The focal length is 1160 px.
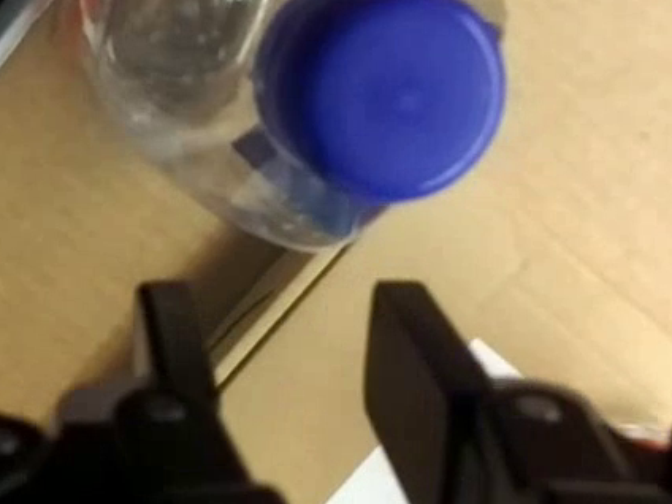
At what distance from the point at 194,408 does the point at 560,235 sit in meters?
0.26

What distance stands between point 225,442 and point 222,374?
0.678 ft

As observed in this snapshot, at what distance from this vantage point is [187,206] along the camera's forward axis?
34.1cm

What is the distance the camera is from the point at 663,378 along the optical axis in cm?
37.2

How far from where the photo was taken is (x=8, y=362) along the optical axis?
13.27 inches

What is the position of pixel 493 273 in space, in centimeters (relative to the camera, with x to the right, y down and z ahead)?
(4.3, 0.6, 34.6)

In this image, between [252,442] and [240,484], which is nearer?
[240,484]

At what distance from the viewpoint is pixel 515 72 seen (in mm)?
357

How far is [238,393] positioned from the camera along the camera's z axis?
0.33 m

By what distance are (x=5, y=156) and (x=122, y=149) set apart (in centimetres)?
3.4

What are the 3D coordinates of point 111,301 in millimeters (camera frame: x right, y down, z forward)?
(-66, 15, 341)

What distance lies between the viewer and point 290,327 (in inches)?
13.05

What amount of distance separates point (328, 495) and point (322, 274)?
6.8 centimetres

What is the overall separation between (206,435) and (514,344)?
0.24m

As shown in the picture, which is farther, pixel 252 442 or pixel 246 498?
pixel 252 442

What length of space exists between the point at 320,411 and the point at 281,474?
0.02m

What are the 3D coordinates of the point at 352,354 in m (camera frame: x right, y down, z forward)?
(0.004, 0.029, 0.340)

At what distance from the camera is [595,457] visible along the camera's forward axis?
0.13 m

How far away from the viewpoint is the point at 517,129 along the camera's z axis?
36.2 centimetres

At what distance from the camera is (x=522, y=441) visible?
0.425 feet
